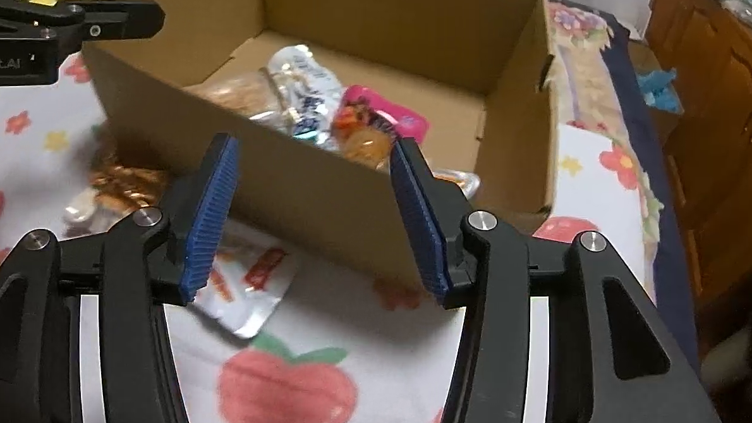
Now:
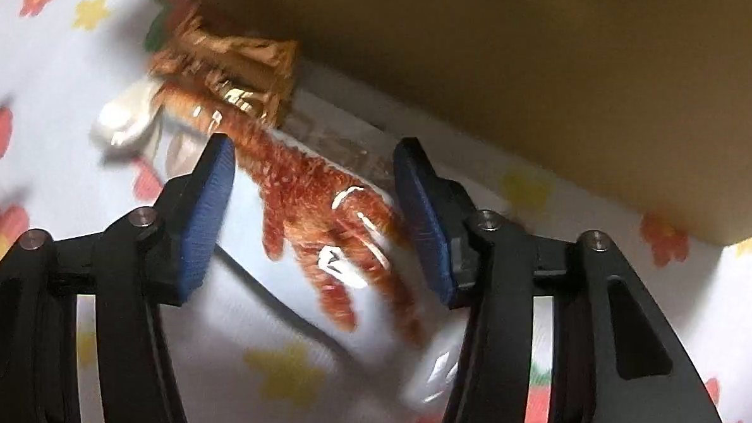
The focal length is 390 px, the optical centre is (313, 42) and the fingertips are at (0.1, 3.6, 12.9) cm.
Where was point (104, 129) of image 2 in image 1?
[70, 214]
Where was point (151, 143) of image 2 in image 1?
[93, 223]
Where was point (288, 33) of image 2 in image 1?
[165, 167]
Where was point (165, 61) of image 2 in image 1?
[100, 178]
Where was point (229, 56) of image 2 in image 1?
[132, 177]
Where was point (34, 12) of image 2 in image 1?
[15, 132]
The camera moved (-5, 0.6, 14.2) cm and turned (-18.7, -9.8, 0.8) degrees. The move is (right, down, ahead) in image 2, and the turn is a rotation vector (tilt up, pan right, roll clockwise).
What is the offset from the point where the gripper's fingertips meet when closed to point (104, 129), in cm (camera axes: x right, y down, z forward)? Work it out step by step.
Same point in image 1: (70, 214)
Lens distortion: too large to triangulate
Estimated depth ≈ 13.0 cm
Right of the camera ≈ -7.9 cm
Down from the camera ≈ 3.3 cm
Offset = (right, down, depth) - fingertips = (-7.9, 3.3, 13.0) - (0.1, 3.6, 12.9) = (-8.0, -0.3, 0.1) cm
Would closing now pinch that exact spot? no
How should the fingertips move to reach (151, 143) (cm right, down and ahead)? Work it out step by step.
Same point in image 1: (93, 223)
Lens distortion: too large to triangulate
Estimated depth ≈ 13.7 cm
Right of the camera ≈ -6.2 cm
Down from the camera ≈ 3.9 cm
Offset = (right, down, depth) - fingertips = (-6.2, 3.9, 13.7) - (0.1, 3.6, 12.9) = (-6.3, 0.3, 0.8) cm
Would closing now pinch that exact spot? no
